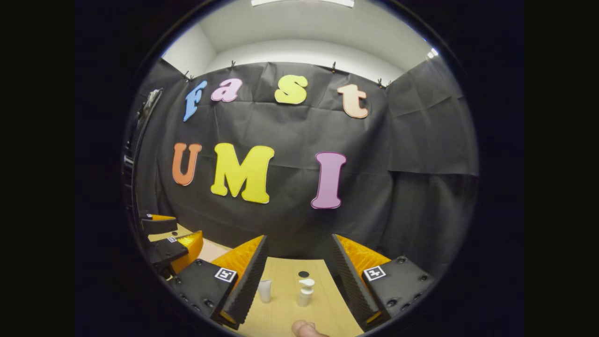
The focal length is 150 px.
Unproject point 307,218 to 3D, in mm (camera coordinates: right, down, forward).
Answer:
(49, 208, 778)

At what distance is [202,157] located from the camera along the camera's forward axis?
0.758 metres

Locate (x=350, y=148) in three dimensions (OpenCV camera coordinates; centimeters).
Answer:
(27.9, -20.5, 76.1)

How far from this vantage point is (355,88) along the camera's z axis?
0.771 m

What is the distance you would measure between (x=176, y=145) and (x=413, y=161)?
143.8 centimetres

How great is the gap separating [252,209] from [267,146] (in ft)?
1.228

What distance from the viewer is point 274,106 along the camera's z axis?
0.746m

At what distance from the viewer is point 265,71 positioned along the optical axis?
72.3cm

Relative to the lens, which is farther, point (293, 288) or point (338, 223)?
point (338, 223)

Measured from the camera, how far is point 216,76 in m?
0.722

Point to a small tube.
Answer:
(265, 290)

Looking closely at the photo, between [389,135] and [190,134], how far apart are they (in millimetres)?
1266

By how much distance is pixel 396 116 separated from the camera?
2.473 feet

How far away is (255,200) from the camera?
2.516ft

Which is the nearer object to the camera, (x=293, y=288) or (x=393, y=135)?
(x=293, y=288)

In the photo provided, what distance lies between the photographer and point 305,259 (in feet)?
2.662

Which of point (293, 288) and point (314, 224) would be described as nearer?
point (293, 288)

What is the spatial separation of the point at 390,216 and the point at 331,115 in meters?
0.768
